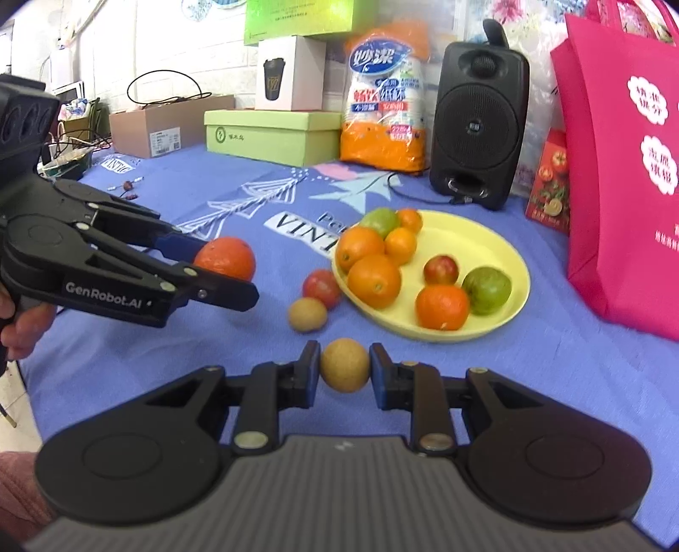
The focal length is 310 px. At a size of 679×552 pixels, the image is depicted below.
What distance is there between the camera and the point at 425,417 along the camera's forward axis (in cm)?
6.6

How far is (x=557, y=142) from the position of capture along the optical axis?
321mm

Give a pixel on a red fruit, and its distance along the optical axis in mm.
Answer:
[321,288], 237 mm

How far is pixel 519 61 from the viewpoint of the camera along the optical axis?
28.5cm

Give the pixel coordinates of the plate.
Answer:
(509,251)

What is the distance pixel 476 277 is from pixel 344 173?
1.035ft

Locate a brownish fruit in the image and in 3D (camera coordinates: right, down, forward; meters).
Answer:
(307, 313), at (-0.024, 0.029, 0.218)

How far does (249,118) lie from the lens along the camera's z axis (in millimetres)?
508

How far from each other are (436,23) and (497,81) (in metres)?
0.20

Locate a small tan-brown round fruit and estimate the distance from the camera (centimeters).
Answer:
(345,364), 12.5 centimeters

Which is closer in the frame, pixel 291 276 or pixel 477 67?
pixel 291 276

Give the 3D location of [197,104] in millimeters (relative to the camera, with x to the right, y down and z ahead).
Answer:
(-346, -400, 622)

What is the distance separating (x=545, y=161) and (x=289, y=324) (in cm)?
37.2

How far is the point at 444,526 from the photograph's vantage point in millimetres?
34

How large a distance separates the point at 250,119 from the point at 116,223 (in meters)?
0.43

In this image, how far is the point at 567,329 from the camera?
0.744 ft

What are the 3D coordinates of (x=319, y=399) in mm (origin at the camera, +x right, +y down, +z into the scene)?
(-14, 77, 180)

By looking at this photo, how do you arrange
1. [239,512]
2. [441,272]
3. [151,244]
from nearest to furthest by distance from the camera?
[239,512] < [151,244] < [441,272]

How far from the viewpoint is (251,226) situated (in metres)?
0.34

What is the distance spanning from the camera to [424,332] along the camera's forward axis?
0.21m

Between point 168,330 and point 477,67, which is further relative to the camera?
point 477,67
